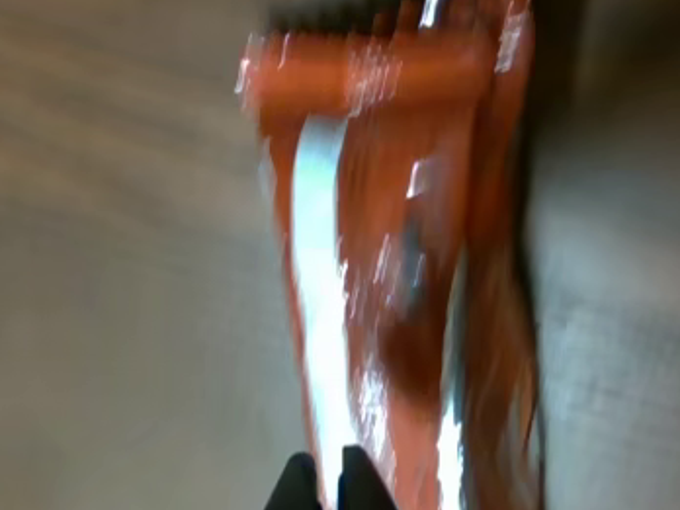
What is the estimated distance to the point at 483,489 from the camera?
0.419 feet

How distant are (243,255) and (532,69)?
0.239ft

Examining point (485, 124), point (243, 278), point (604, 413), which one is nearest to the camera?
point (485, 124)

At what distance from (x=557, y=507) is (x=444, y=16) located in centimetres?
10.8

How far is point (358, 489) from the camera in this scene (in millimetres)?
76

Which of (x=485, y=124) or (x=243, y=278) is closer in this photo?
(x=485, y=124)

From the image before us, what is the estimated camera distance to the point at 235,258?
14.4cm

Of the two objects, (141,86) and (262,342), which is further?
(262,342)

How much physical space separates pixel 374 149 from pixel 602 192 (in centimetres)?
3.8

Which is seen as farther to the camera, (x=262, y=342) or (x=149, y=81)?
(x=262, y=342)

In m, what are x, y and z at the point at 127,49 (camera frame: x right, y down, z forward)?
(-0.043, -0.042, 0.128)

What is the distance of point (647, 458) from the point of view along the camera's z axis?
0.127 meters

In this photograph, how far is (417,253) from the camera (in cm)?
10.5

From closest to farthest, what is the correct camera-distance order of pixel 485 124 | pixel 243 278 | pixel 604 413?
pixel 485 124 → pixel 604 413 → pixel 243 278

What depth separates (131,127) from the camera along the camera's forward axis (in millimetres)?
137

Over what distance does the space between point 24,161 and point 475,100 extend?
11.6 centimetres

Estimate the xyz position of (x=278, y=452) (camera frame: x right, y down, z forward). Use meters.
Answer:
(-0.017, 0.055, 0.174)

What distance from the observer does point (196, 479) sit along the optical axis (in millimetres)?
199

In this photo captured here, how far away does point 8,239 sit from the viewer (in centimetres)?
17.5

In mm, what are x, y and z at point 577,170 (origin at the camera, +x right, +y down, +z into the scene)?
(38, -14, 105)

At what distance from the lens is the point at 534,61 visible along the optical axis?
99 mm

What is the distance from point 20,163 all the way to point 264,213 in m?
0.071

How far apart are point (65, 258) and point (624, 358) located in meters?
0.138
